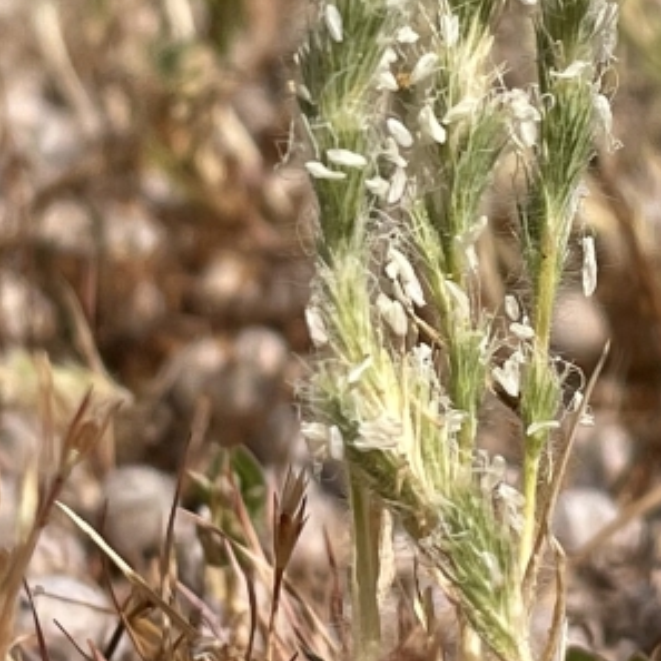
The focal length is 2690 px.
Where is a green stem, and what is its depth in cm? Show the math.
Position in the image: (541, 363)
Edge pixels: (528, 604), (546, 216)
Span in the image = √((546 - 528)² + (604 - 216)²) = 388 px
Real span ≈ 2.2 cm
Depth = focal length × real span / span in the image = 2690 × 2.2 / 388 = 15.3 cm
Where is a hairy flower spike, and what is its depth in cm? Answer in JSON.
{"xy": [430, 203], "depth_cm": 15.5}
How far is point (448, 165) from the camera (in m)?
0.15
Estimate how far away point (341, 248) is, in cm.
15.1
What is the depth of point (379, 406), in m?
0.15
